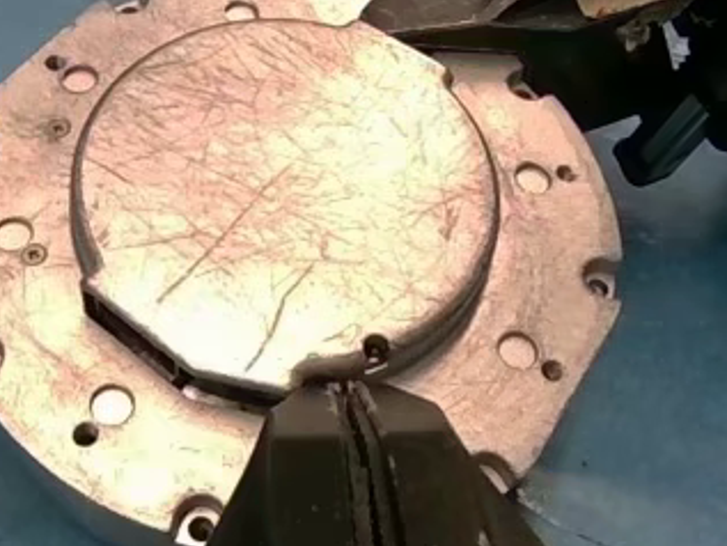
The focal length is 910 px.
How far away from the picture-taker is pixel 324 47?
128 mm

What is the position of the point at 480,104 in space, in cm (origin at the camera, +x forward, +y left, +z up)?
(13.6, -1.7, 2.5)

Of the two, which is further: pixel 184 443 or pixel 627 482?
pixel 627 482

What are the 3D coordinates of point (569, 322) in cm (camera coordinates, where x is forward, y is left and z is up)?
(11.8, -2.6, -0.6)

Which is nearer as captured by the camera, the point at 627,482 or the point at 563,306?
the point at 563,306

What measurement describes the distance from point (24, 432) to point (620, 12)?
11.0 cm

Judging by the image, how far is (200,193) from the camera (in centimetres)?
11.2

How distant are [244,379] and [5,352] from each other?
0.03 meters

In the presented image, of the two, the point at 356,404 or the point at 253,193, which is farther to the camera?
the point at 253,193

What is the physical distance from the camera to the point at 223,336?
0.337 feet

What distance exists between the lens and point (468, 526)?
0.07 meters

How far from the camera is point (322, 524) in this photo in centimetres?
6.9

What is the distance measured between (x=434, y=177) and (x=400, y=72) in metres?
0.02

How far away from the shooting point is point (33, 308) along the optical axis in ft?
0.35

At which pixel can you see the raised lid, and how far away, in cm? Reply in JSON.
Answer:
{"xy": [285, 205], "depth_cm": 11.3}

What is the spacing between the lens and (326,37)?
129 millimetres

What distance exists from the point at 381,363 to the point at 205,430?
22 millimetres

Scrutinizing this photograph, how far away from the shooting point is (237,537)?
0.07 metres
